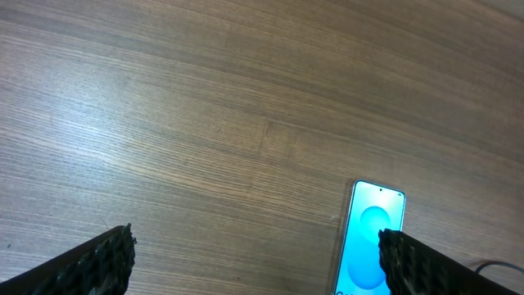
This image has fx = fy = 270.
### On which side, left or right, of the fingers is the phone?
right

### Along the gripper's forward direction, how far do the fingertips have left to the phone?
about 18.9 cm

